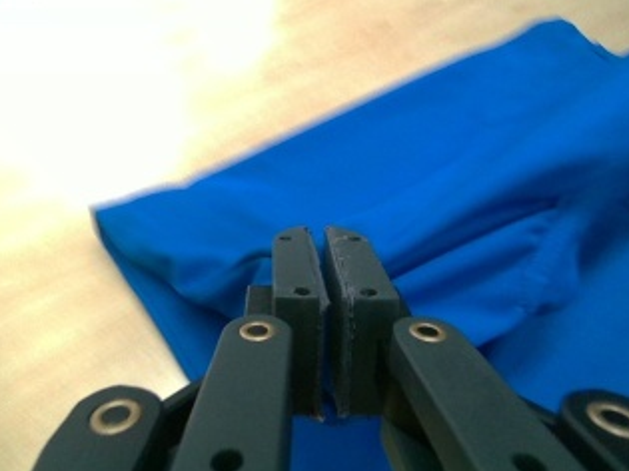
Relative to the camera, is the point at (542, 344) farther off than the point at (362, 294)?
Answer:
yep
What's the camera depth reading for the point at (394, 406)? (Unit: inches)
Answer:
2.9 inches
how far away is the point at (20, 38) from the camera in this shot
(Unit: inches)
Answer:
12.0 inches
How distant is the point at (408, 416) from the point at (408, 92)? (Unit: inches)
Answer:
9.3 inches
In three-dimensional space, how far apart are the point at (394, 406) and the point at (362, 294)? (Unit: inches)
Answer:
0.8 inches
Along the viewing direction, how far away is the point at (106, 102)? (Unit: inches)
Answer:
10.4 inches
